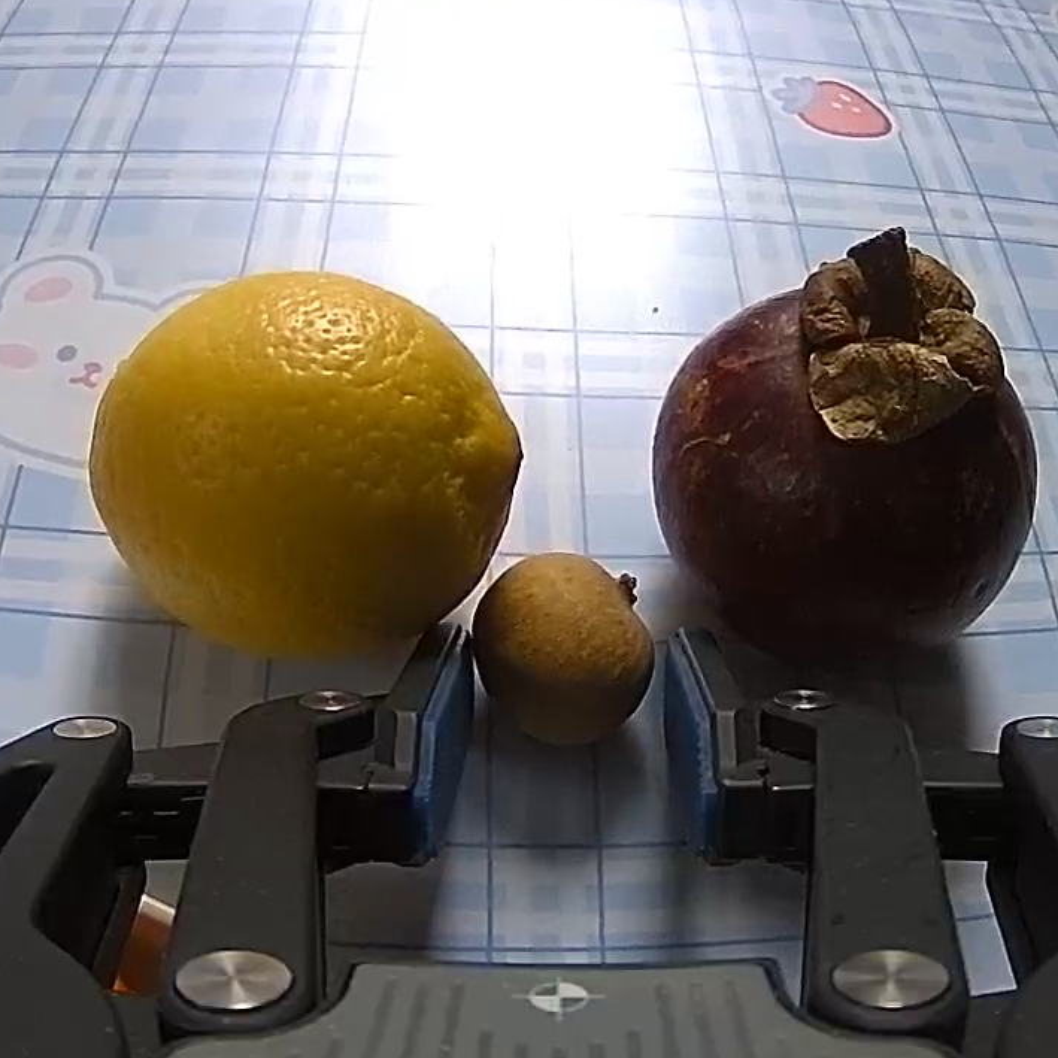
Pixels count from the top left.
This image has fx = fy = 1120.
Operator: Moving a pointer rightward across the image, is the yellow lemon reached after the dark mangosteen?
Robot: No.
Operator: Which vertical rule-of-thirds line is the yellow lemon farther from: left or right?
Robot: Right.
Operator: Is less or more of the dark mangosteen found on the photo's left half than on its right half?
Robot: Less.
